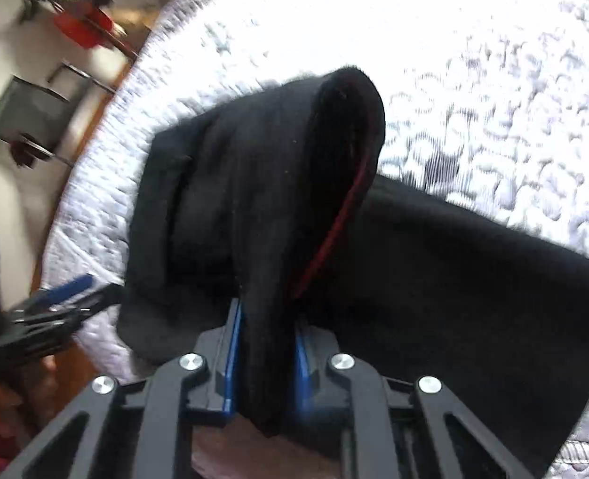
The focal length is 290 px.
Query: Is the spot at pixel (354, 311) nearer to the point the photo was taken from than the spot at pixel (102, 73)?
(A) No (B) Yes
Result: (B)
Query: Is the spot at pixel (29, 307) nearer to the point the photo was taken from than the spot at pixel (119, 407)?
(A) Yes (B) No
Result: (B)
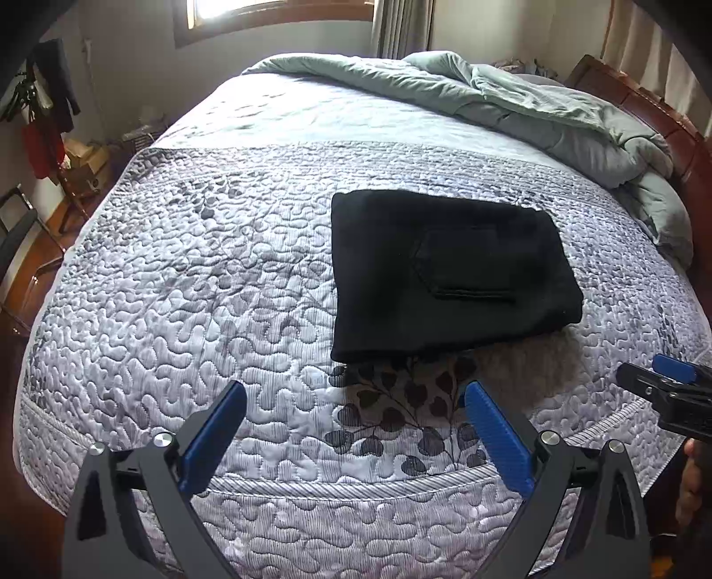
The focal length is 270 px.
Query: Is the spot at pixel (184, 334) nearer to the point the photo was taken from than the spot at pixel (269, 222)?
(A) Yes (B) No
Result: (A)
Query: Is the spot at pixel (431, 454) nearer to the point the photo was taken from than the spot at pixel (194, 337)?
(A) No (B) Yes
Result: (B)
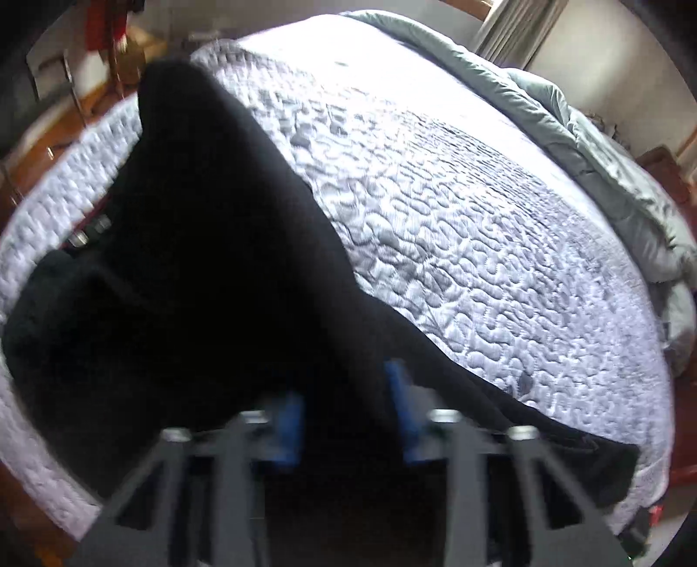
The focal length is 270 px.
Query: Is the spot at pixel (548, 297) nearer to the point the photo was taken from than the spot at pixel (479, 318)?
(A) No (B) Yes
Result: (A)
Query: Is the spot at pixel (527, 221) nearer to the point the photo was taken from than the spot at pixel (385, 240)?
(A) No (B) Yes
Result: (A)
